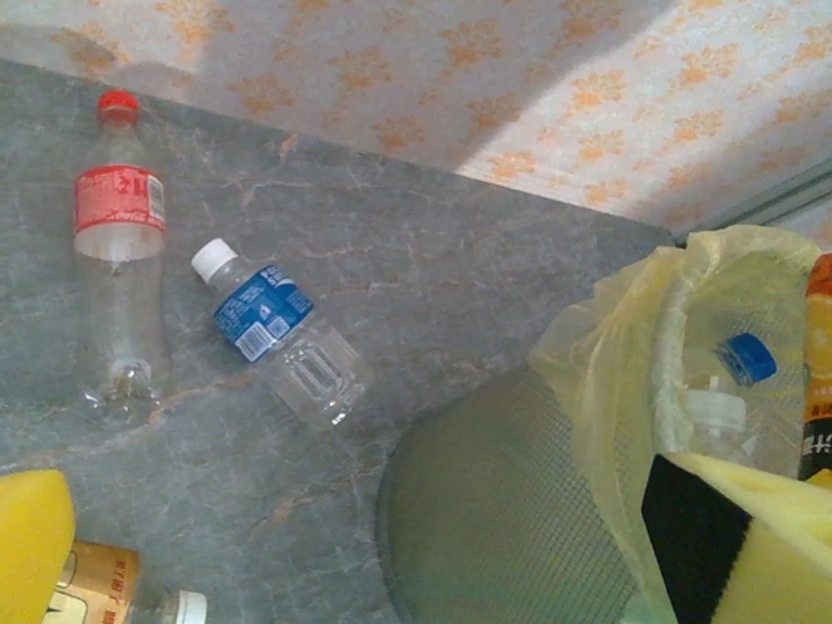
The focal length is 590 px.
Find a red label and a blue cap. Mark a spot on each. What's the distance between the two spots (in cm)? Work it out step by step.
Red label: pixel (112, 192), depth ≈ 39.8 cm
Blue cap: pixel (744, 355), depth ≈ 36.3 cm
Difference in the image plane ≈ 42.3 cm
Depth difference = 39.8 − 36.3 = 3.5 cm
Straight-line distance = √(difference in the image plane² + depth difference²) = √(42.3² + 3.5²) = 42.4 cm
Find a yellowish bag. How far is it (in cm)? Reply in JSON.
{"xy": [609, 356], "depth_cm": 26.0}
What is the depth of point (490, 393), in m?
0.378
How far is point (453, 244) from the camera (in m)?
0.604
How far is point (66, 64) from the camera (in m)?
0.481
